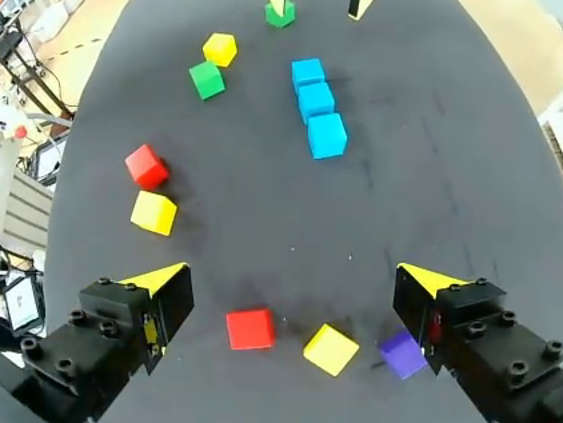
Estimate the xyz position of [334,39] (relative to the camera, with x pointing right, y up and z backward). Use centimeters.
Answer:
(6.9, 23.0, -32.3)

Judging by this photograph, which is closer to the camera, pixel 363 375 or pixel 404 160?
pixel 363 375

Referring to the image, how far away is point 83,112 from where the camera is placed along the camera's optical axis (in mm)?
320

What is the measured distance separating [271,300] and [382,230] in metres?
0.12

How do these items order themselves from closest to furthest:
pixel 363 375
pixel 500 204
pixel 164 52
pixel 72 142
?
pixel 363 375 < pixel 500 204 < pixel 72 142 < pixel 164 52

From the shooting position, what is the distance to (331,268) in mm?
238

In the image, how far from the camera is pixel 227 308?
234 mm

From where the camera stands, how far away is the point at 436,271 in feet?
0.74

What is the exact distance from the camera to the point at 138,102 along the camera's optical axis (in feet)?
1.03

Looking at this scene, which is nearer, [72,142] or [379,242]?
[379,242]

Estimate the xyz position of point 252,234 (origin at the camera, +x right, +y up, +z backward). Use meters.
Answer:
(-0.026, -0.021, -0.253)

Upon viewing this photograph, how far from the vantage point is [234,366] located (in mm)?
218

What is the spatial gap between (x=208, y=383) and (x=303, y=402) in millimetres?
83

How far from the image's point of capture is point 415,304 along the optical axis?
0.08m

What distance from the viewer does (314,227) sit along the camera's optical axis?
25.0 cm

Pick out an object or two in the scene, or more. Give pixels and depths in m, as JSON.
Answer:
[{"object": "purple cube", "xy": [400, 354], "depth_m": 0.183}]

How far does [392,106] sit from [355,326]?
234 mm

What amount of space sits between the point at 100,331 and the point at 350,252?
21.1cm
